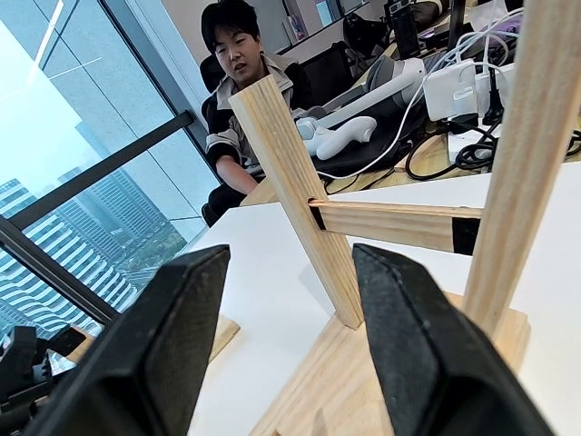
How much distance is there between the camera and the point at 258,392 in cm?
26.8

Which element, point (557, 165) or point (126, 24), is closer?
point (557, 165)

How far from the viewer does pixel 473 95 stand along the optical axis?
0.427 metres

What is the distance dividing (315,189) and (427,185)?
25.5 centimetres

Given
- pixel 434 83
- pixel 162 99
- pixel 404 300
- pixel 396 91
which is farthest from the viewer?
pixel 162 99

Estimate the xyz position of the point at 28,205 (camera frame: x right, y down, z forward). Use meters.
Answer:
(-1.069, -0.118, 1.122)

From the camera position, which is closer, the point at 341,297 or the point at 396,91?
the point at 341,297

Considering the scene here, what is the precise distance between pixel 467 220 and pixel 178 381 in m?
0.140

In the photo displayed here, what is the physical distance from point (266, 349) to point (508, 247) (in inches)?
9.87

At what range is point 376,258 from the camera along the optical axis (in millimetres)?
81

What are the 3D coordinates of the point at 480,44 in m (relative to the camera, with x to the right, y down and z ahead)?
(0.301, -0.301, 0.434)

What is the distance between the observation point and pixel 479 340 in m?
0.054

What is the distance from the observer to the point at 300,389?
8.89 inches

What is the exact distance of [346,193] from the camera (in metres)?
0.491

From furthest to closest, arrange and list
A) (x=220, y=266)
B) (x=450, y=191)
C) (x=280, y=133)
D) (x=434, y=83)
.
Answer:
(x=434, y=83)
(x=450, y=191)
(x=280, y=133)
(x=220, y=266)

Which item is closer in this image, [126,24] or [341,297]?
[341,297]

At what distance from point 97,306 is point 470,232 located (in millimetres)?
1593

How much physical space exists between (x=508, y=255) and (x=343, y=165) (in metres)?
0.453

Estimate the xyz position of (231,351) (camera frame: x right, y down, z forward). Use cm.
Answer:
(-6.8, 13.7, 32.2)

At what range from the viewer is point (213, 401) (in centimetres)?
28.3

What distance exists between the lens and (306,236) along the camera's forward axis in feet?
0.737

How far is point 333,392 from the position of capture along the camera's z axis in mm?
212

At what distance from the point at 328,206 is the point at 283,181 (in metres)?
0.039
